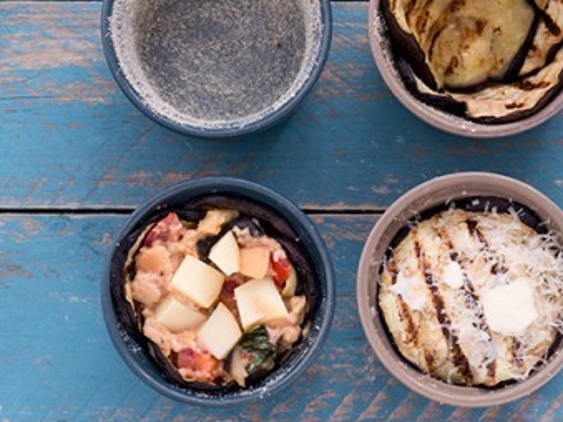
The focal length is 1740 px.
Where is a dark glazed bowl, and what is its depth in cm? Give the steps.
Location: (283, 369)
Edges: (127, 363), (316, 230)
Apparent size = sqrt((316 - 127)^2 + (363 - 230)^2) = 231 px
Real size ≈ 9.9 cm
Depth = focal length * real size / apparent size = 1740 * 9.9 / 231 = 74.6 cm
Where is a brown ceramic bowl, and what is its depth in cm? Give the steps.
Location: (444, 198)
Edges: (462, 406), (474, 173)
Apparent size = sqrt((474 - 462)^2 + (406 - 173)^2) = 233 px
Real size ≈ 10.1 cm
Depth = focal length * real size / apparent size = 1740 * 10.1 / 233 = 75.4 cm
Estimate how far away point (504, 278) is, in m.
0.751
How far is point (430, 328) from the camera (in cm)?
75.0
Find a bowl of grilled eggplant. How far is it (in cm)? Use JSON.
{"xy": [474, 289], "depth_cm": 74.9}
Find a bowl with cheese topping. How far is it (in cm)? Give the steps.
Location: (218, 293)
Edges: (102, 296), (332, 288)
Apparent size = sqrt((332 - 102)^2 + (296 - 288)^2) = 230 px
Real size ≈ 9.9 cm
Depth = focal length * real size / apparent size = 1740 * 9.9 / 230 = 74.9 cm
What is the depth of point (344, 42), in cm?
79.8
